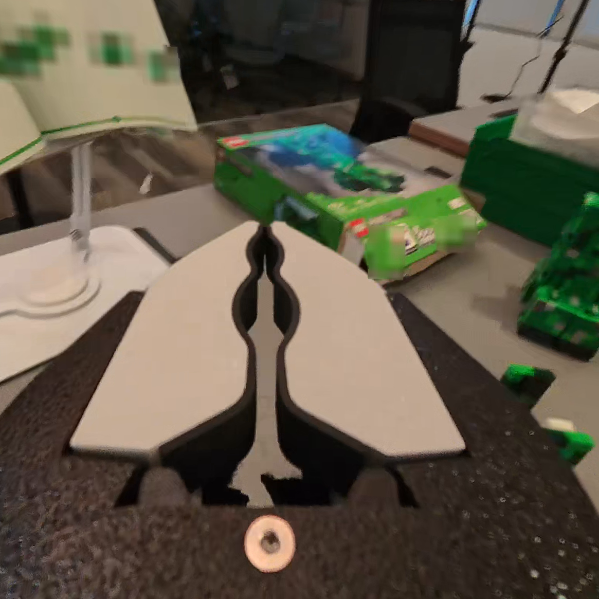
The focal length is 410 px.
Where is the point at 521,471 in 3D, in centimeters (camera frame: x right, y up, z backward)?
(3.2, -2.5, -6.7)

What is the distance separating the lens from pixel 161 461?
6.4 centimetres

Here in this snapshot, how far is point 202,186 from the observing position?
2.030 feet

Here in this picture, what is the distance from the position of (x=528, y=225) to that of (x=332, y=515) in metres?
0.680

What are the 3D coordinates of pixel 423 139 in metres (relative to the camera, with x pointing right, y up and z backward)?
(0.275, 0.366, -0.926)

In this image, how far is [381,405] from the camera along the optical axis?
0.074 m

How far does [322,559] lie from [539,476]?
3.6cm

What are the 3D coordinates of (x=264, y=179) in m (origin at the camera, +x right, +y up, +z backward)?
(-0.049, 0.160, -0.526)

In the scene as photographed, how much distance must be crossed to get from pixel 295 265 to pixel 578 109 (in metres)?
0.570

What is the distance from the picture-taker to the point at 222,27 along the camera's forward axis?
314.0cm

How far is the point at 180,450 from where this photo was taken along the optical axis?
0.066m

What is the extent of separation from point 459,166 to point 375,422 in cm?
87.9

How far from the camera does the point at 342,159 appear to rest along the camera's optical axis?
0.581 m

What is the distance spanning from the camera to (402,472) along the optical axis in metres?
0.066

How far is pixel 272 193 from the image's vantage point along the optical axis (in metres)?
0.521

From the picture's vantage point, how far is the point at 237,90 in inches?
136.11
